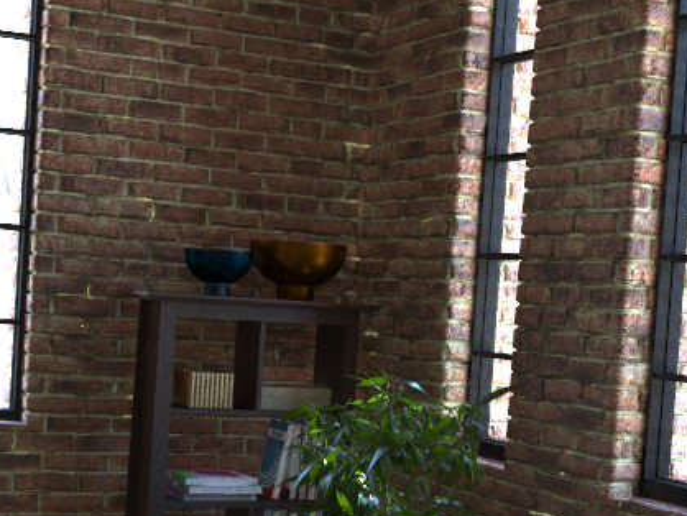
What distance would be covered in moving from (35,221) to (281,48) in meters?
1.05

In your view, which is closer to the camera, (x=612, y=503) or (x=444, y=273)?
(x=612, y=503)

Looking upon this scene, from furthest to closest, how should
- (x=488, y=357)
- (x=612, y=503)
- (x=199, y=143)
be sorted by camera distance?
1. (x=199, y=143)
2. (x=488, y=357)
3. (x=612, y=503)

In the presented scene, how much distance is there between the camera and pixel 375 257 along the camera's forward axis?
5050 mm

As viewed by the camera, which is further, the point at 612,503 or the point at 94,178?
the point at 94,178

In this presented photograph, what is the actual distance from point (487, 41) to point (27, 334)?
176cm

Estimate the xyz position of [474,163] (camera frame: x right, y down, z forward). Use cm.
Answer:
(41, -30, 462)

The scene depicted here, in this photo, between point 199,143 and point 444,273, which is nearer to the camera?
point 444,273

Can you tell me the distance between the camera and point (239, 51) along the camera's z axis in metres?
5.01

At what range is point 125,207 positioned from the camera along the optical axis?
4.83 m

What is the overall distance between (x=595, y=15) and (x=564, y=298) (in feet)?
2.52

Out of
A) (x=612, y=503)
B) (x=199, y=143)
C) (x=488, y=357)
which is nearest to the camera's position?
(x=612, y=503)

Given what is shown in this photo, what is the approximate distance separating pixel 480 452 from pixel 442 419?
0.59 metres

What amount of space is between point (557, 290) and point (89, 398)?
167 cm

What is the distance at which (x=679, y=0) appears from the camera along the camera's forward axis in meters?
3.79

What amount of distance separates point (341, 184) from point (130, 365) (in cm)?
99

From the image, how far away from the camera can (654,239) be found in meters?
3.79

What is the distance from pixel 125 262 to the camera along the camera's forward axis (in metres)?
4.83

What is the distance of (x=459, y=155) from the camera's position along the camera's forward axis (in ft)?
15.1

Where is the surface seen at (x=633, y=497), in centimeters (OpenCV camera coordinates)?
(76, 63, 376)

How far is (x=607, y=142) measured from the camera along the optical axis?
3.86 metres

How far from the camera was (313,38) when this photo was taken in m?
5.12

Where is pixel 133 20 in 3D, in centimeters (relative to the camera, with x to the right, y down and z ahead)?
(-69, -78, 486)
